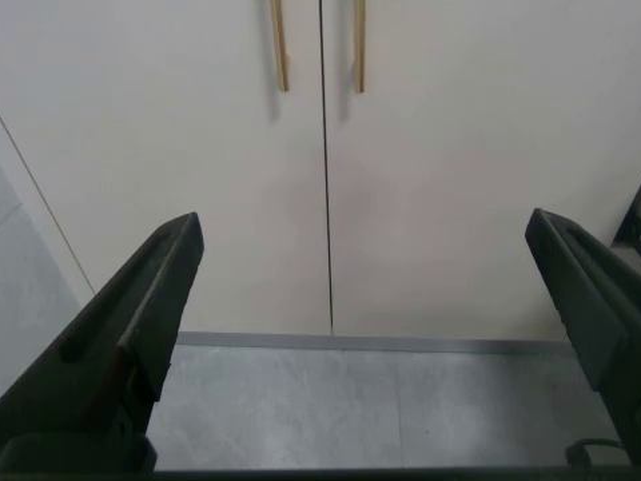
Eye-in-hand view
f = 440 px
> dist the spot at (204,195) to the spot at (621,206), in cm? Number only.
47.9
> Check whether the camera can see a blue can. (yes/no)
no
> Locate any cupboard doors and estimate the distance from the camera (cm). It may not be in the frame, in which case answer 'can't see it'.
(317,162), 48.1 cm
